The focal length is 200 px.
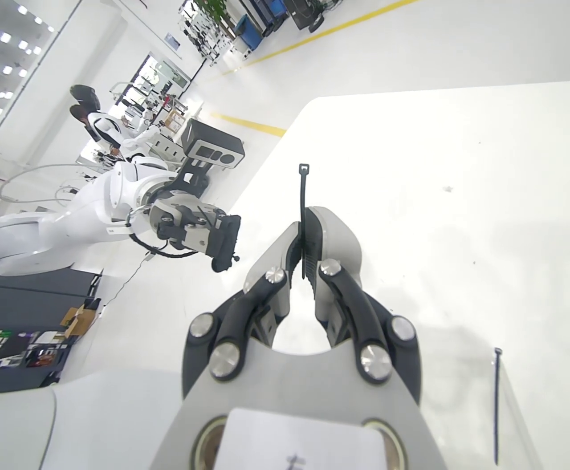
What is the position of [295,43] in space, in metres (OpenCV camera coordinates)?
(-0.100, -2.686, 3.014)

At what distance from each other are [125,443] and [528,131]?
2.083 feet

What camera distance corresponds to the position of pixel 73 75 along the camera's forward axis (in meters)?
4.57

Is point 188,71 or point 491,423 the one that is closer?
point 491,423

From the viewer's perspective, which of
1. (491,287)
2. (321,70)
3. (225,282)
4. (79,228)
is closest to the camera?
(491,287)

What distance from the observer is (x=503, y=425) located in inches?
6.67

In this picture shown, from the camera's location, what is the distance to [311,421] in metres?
0.05

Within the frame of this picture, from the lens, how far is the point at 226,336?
0.204 feet

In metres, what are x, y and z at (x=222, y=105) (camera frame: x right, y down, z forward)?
(-1.589, -2.292, 3.964)

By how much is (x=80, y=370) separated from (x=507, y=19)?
5.43m

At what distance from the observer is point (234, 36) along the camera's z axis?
416.9 centimetres

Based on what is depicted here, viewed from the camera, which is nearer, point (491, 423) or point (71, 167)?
point (491, 423)

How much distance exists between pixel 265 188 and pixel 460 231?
45.4cm

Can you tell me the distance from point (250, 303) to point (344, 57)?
256.9 cm

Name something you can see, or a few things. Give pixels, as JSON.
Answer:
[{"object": "black zip tie", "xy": [303, 196]}]

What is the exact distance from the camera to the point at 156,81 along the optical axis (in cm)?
535.0

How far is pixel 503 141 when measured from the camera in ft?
0.87

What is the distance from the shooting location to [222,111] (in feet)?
12.55
